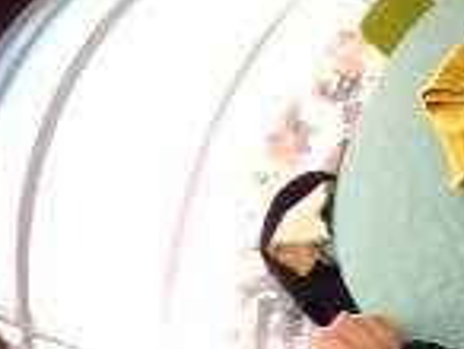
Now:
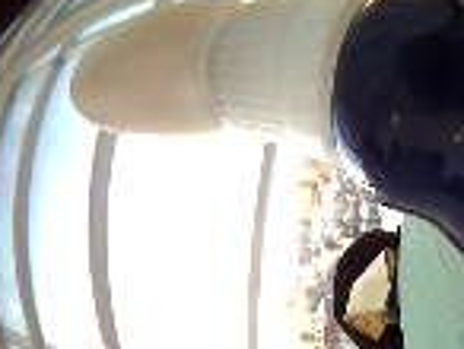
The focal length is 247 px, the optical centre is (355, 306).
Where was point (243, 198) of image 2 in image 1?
[189, 137]
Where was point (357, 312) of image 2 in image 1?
[284, 242]
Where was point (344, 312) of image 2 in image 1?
[271, 243]
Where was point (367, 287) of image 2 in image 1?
[301, 215]
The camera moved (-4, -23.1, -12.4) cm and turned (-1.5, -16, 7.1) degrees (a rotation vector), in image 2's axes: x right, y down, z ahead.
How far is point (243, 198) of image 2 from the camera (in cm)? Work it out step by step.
Match in image 1: (189, 137)
Lens distortion: too large to triangulate
Estimated depth ≈ 146.6 cm
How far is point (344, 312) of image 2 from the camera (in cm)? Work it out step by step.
Match in image 1: (271, 243)
Lens distortion: too large to triangulate
Estimated depth ≈ 94.7 cm
